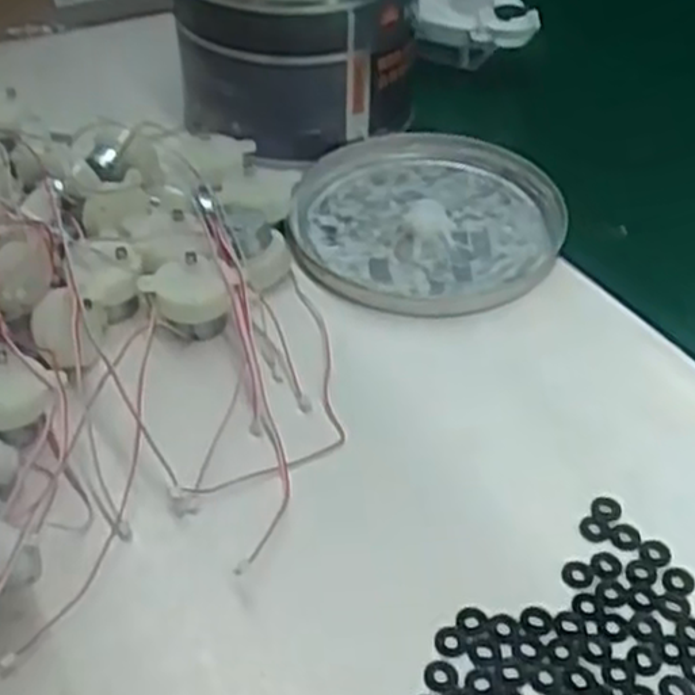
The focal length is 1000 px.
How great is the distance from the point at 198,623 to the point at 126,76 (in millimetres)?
343

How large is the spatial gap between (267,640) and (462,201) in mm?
253

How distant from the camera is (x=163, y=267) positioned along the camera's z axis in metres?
0.415

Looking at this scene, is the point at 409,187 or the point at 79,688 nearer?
the point at 79,688

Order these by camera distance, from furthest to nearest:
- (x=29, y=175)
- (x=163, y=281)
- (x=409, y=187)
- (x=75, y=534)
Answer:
(x=409, y=187)
(x=29, y=175)
(x=163, y=281)
(x=75, y=534)

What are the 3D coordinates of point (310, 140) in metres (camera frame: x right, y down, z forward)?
(-0.018, -0.102, 0.493)

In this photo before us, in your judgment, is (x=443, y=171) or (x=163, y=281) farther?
(x=443, y=171)

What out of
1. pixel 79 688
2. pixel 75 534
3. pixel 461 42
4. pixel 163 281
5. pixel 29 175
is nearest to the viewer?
pixel 79 688

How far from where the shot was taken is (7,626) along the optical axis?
324 millimetres

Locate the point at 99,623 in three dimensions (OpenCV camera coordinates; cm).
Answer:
(-8.0, 8.9, 32.4)

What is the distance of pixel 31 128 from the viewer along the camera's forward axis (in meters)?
0.468

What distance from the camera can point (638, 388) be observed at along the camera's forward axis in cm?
39.6

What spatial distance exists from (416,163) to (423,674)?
0.920 feet

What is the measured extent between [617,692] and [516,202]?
257 millimetres

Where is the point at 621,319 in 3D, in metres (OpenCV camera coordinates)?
(0.116, -0.012, 0.423)

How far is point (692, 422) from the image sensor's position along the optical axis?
0.386 meters

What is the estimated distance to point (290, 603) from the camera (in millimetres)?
328

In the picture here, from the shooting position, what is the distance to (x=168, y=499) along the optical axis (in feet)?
1.172

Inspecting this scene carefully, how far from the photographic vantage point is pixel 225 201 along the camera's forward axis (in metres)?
0.453

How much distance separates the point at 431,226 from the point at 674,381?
13.9cm

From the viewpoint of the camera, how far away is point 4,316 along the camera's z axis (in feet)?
1.297

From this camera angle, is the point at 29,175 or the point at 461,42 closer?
the point at 29,175
